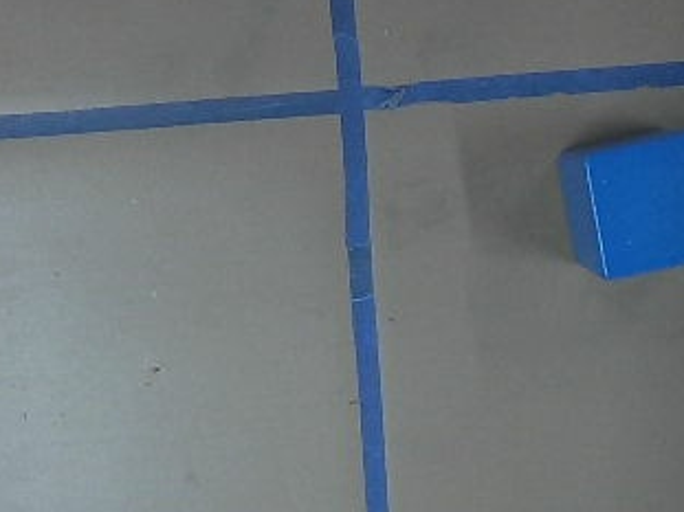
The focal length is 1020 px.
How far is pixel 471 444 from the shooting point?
0.454 meters

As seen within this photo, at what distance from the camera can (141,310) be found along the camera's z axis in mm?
448

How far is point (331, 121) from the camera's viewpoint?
0.437 meters

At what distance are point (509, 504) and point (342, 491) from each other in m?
0.077

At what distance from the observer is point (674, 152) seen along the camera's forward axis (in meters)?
0.388

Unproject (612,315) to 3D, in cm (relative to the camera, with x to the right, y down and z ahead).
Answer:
(11.9, 2.6, 44.6)

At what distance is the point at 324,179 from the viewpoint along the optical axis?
44.0 cm

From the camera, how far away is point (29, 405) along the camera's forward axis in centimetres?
45.3

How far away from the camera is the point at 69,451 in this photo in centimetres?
45.6

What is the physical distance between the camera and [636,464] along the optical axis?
454mm

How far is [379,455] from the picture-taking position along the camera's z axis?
1.491 feet

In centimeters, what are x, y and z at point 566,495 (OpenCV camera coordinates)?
(10.2, 10.9, 45.6)

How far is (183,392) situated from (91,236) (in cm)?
8.0

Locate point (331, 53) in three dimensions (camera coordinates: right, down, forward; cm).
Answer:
(-0.5, -8.4, 43.4)

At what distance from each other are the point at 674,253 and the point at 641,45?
96mm

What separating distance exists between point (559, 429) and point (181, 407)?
0.170 metres

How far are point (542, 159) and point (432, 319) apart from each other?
0.274ft

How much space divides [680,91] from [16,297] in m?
0.299
